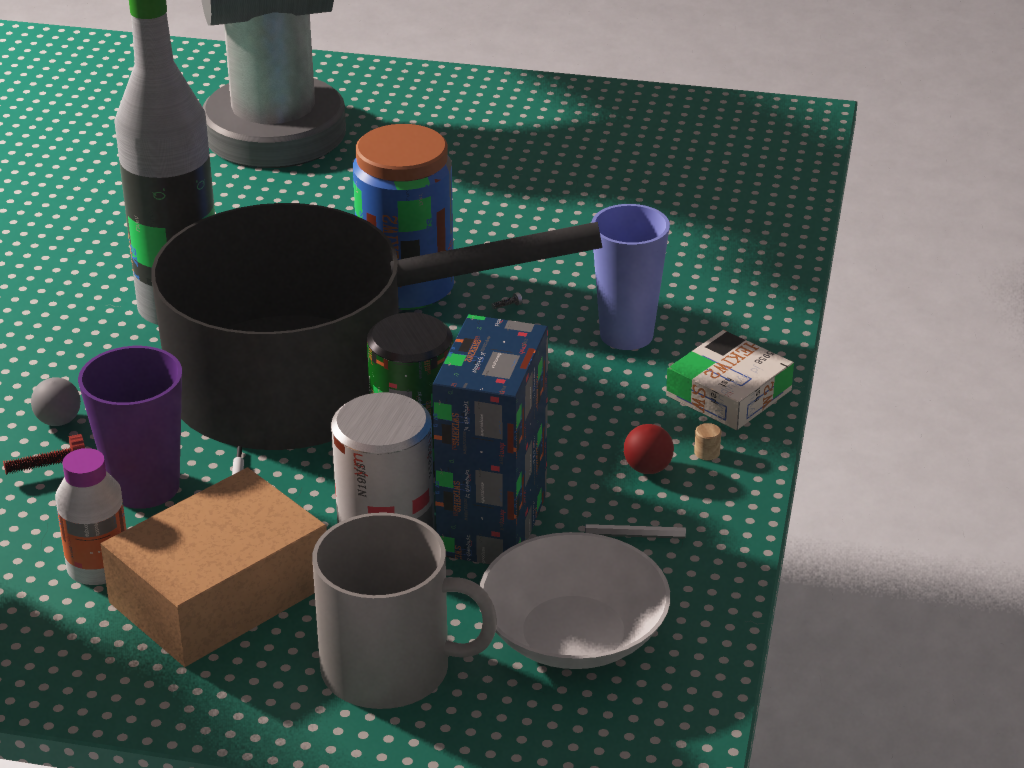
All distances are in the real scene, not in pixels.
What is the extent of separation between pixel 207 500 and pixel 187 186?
33.7cm

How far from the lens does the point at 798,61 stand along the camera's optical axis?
13.273ft

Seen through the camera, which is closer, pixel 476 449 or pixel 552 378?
pixel 476 449

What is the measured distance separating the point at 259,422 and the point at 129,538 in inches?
7.83

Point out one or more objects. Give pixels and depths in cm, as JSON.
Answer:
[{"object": "bottle", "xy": [159, 149], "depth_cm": 177.7}, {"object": "cup", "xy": [629, 273], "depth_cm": 179.6}]

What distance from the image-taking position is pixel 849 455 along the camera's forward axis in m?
3.047

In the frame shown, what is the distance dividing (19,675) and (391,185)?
543 millimetres

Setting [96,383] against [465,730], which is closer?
[465,730]

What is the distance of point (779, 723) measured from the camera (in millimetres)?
2609

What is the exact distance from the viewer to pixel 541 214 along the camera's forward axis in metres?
2.035

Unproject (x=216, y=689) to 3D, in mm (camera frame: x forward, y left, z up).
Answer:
(1507, 208, -215)

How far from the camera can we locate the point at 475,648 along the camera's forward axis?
1494mm

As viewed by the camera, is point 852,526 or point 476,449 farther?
point 852,526

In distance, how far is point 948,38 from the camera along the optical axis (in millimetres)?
4124

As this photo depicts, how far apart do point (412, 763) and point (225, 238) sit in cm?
56.5

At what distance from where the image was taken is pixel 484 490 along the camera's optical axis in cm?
157.6

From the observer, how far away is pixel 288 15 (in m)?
2.050

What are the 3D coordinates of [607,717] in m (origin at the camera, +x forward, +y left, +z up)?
(1.484, -0.066, -0.231)
